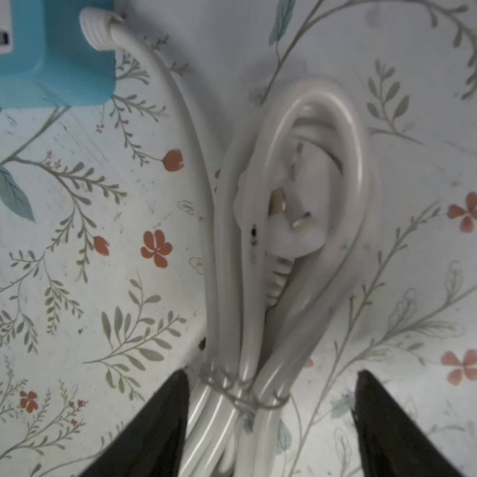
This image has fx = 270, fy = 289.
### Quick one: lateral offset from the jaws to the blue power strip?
left: 8.7 centimeters

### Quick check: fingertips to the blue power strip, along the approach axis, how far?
5.6 centimeters

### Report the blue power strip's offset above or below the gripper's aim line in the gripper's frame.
up: 9.4 centimeters

